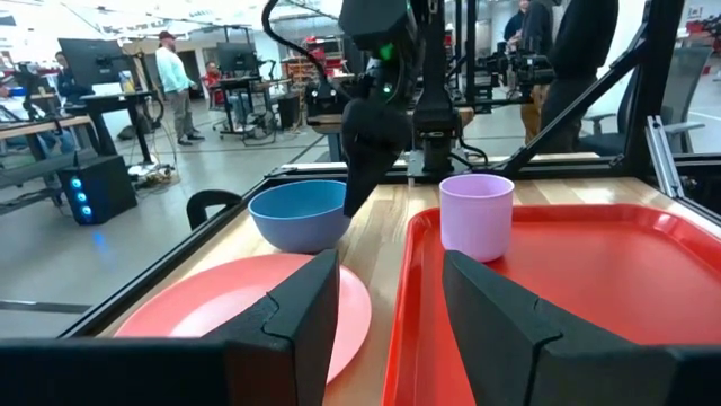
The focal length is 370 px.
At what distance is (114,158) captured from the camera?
3.164m

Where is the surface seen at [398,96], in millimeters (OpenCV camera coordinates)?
(37, -115, 382)

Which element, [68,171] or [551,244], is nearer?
[551,244]

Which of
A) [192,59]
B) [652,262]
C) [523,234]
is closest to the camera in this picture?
[652,262]

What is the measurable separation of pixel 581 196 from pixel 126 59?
14.564 feet

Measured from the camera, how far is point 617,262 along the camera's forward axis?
16.58 inches

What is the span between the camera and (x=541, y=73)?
1569mm

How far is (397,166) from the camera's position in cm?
82.6

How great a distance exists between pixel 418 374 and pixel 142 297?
350 mm

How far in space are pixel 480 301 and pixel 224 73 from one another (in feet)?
18.224

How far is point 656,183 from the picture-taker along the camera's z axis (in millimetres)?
636

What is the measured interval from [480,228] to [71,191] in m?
3.562

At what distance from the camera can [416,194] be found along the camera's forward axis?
700mm

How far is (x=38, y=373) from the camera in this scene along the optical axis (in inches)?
1.40

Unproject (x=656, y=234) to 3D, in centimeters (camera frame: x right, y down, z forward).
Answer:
(38.4, 3.7, 47.2)

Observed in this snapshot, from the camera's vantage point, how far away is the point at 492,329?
7.7 centimetres

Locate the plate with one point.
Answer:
(227,310)

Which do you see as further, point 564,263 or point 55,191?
point 55,191
